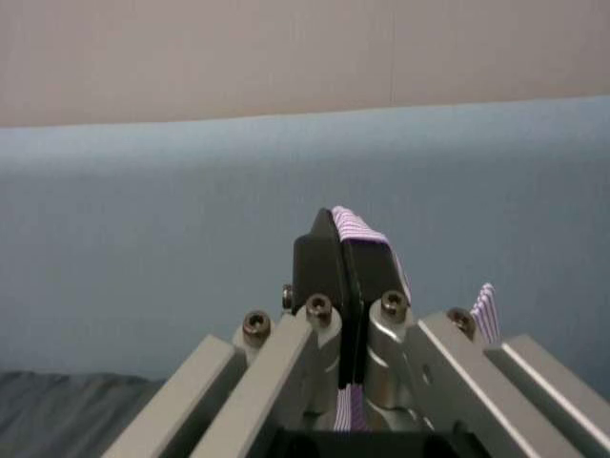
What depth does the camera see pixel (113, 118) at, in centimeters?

Roughly 60.2 cm

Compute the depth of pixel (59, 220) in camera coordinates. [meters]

Roughly 0.544 m

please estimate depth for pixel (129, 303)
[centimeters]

Roughly 59.4 cm

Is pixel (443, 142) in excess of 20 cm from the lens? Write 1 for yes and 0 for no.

1

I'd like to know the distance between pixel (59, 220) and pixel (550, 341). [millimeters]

Roughly 872 mm

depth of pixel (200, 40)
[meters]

Roughly 0.541 m

